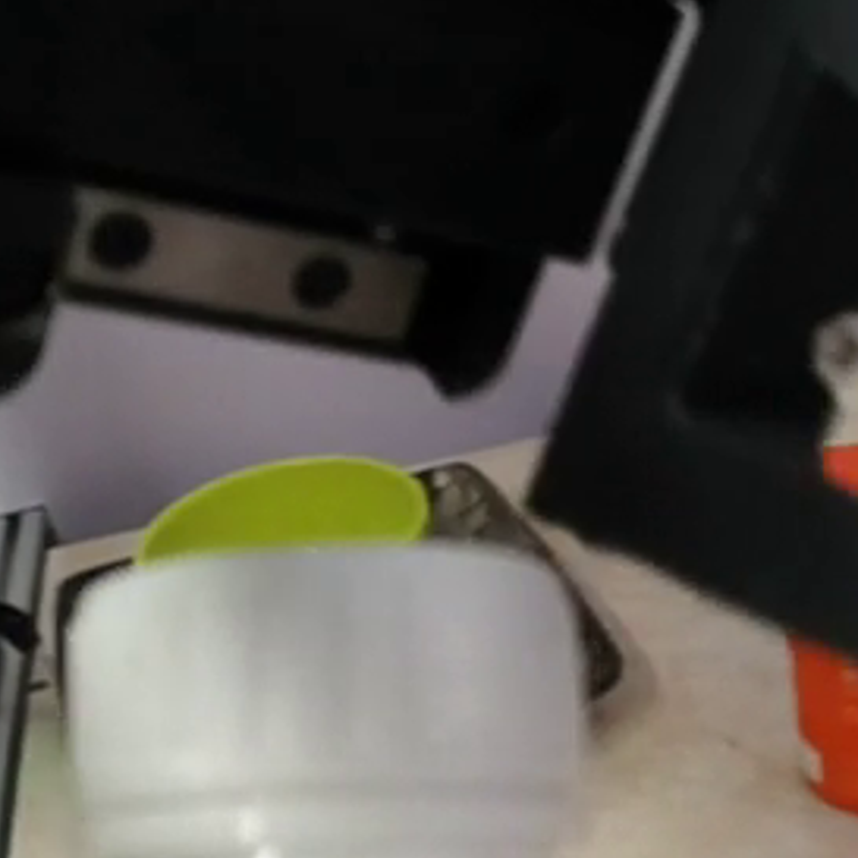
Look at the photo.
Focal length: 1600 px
(1) Would the ribbed white cap located at [350, 693] make it through a 3 centimetres-wide passage? Reply YES or NO.
Solution: YES
(2) The length of the ribbed white cap located at [350, 693] is what? In centimeters, please.
Solution: 2.8 centimetres
(3) Quick one: depth of the ribbed white cap located at [350, 693]? In centimeters, please.
Solution: 7.9 centimetres
